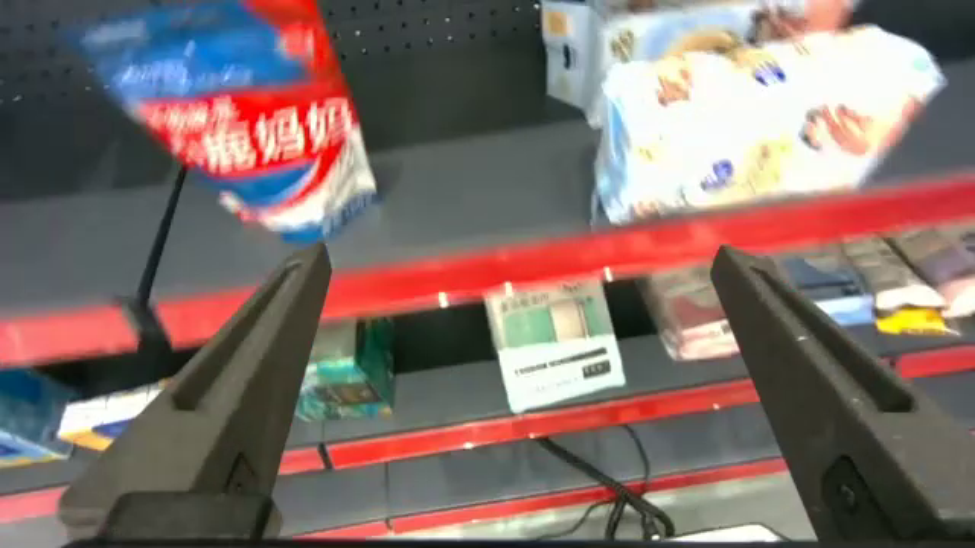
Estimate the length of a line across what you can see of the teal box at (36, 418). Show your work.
Real size: about 11.8 cm
Endpoints: (36, 373), (36, 461)
Size in the image = 461 - 373 = 88 px
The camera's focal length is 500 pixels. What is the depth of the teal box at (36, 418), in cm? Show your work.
Depth = focal length * real size / size in the image = 500 * 11.8 / 88 = 67.0 cm
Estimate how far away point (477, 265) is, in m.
0.40
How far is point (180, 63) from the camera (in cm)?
29.8
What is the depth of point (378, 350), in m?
0.68
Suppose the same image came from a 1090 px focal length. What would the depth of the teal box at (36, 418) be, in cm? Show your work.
Depth = focal length * real size / size in the image = 1090 * 11.8 / 88 = 146.2 cm
